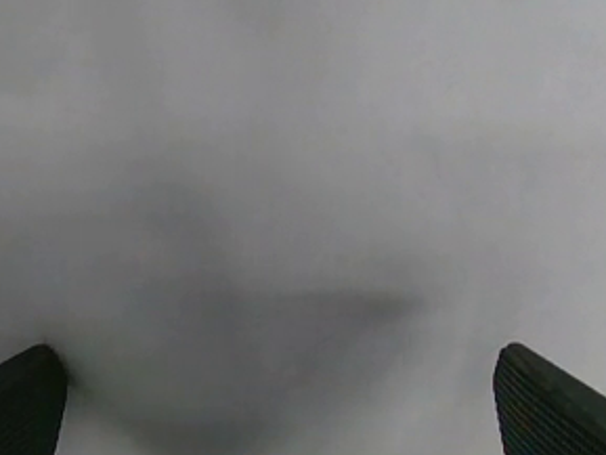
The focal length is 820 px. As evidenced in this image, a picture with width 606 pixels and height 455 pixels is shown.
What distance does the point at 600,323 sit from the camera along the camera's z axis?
0.586 feet

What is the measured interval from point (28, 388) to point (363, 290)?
66 millimetres

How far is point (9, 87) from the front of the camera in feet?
0.448

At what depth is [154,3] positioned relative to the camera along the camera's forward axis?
5.46 inches

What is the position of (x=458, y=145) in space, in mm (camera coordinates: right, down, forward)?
(30, -16, 159)

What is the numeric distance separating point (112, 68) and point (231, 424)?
73 mm

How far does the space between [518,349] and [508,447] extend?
0.018m

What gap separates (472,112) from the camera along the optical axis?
6.22 inches

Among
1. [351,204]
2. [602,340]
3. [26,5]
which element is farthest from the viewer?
[602,340]

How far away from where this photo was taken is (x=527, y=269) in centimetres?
17.0

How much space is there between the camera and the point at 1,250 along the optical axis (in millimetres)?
143

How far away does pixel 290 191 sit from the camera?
0.153 metres

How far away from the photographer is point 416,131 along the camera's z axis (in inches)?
6.15

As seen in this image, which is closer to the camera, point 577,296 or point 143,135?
point 143,135

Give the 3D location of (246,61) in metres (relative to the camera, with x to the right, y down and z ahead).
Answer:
(-0.010, -0.029, 0.145)

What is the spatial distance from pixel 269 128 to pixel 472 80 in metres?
0.040

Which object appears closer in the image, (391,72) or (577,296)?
(391,72)

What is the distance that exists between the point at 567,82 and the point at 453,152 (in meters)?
0.027

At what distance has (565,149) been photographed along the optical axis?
0.542 feet

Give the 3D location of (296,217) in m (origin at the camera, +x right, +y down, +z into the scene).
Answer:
(-0.001, -0.002, 0.155)

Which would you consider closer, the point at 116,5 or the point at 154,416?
the point at 116,5

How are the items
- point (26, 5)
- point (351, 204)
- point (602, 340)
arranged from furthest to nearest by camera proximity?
point (602, 340) → point (351, 204) → point (26, 5)
